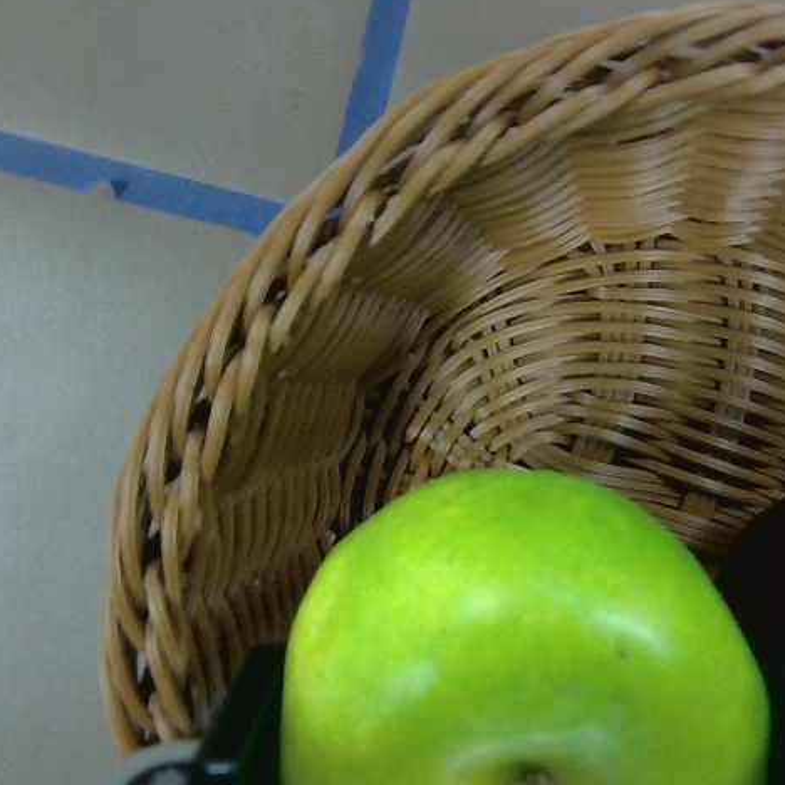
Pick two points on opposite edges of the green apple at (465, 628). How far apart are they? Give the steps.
Actual size ≈ 7.3 cm
Opposite edges: (294, 628), (738, 628)
Apparent size = 738 - 294 = 444 px
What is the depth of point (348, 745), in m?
0.116
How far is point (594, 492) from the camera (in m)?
0.136
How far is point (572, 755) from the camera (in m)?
0.115
